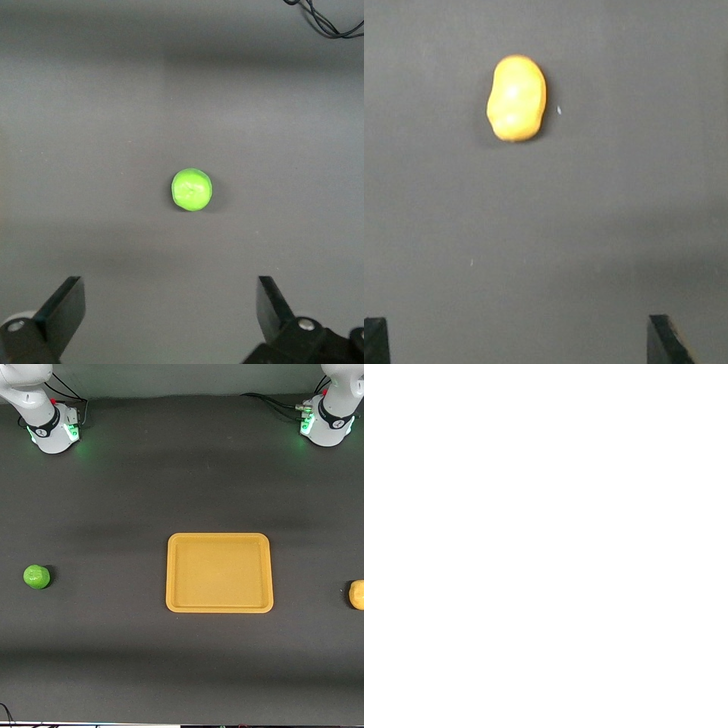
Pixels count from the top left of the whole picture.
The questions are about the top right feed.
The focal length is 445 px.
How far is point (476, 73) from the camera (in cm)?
52.9
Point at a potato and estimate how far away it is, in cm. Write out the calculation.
Pixel: (517, 98)
Edges: (509, 140), (527, 58)
Size in pixels = sqrt((527 - 509)^2 + (140 - 58)^2) = 84 px
Physical size: about 9.3 cm
Depth = focal length * physical size / size in pixels = 445 * 9.3 / 84 = 49.3 cm
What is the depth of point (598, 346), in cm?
57.3
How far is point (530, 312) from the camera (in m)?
0.570
